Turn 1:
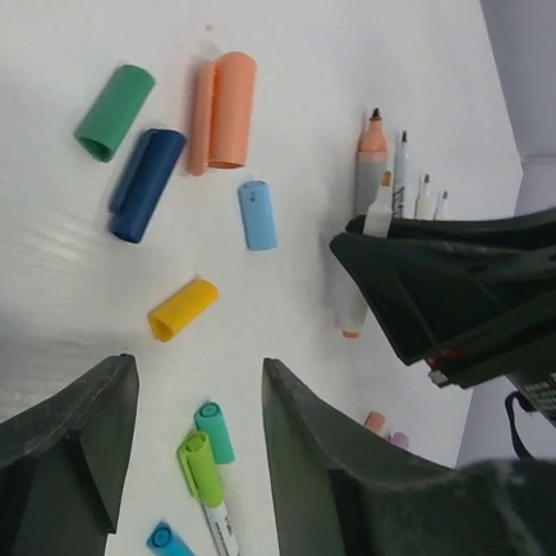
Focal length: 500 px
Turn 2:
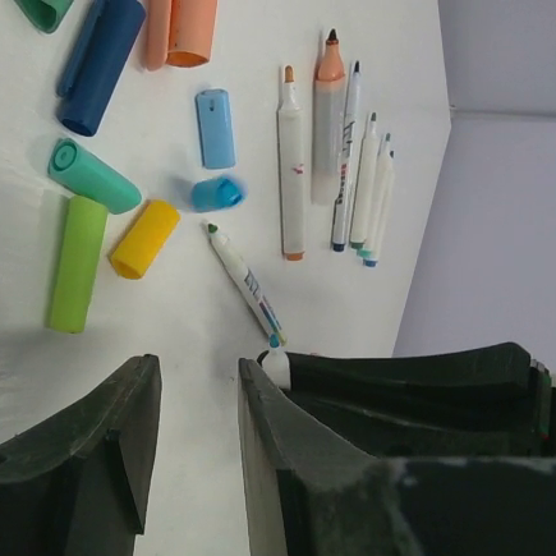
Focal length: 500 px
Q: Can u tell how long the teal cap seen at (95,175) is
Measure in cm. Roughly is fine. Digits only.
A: 3
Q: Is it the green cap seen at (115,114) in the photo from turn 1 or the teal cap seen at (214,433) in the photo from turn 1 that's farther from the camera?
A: teal cap
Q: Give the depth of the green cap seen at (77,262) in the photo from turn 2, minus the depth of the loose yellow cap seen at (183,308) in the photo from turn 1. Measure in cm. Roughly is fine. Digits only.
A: -4
